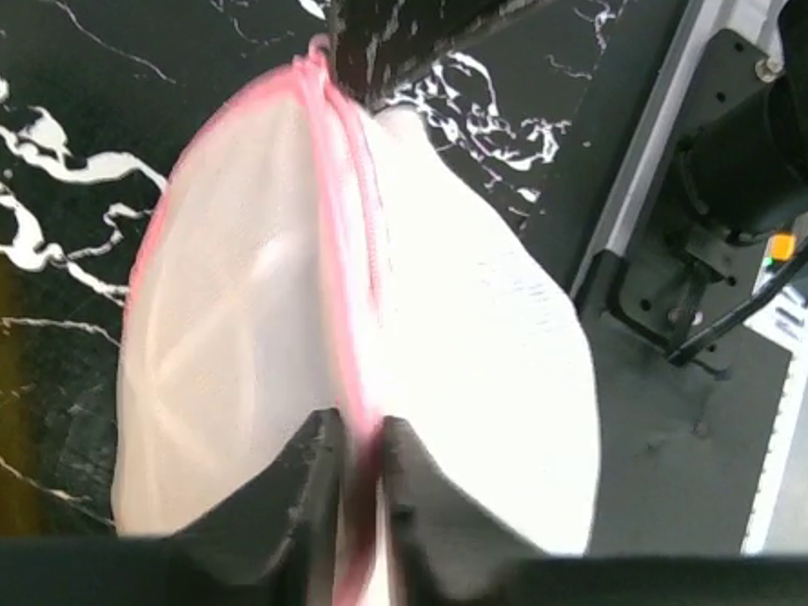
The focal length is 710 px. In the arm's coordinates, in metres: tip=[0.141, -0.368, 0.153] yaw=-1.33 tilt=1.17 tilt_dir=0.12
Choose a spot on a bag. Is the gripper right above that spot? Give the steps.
Bag: pixel (322, 269)
Spot straight below the gripper: (362, 435)
Offset right in the picture ≈ -0.011 m
Offset up in the picture ≈ 0.034 m
Picture right, in the arm's axes = (cos(yaw), sin(yaw)) = (cos(-1.33), sin(-1.33)) = (0.238, -0.971)
Picture up, in the arm's axes = (-sin(yaw), cos(yaw)) = (0.971, 0.238)
Move = offset right · picture right + offset up · picture up = -0.011 · (0.238, -0.971) + 0.034 · (0.971, 0.238) = (0.030, 0.019) m
Target = tip + move = (0.141, -0.368) + (0.030, 0.019) = (0.171, -0.349) m
Length of the move = √(0.030² + 0.019²) = 0.036 m
Lined up (within 0.02 m)? 0.036 ≥ 0.02, so no
